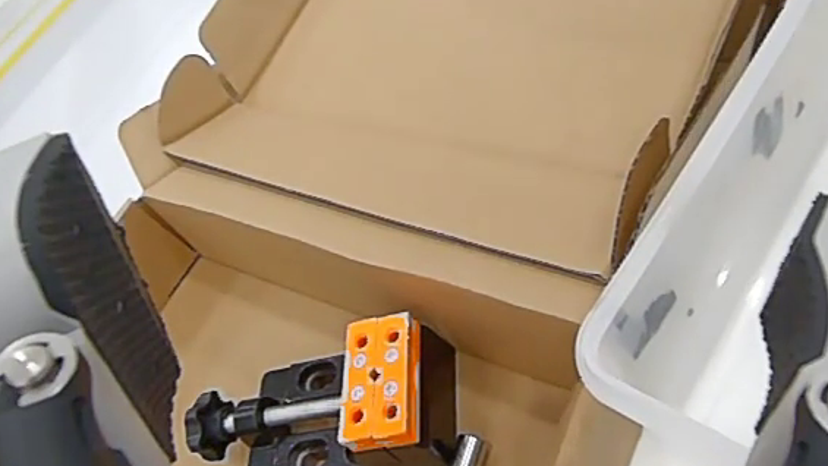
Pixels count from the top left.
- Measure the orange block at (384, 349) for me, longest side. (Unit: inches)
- 2.2 in
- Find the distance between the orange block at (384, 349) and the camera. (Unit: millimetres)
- 314 mm
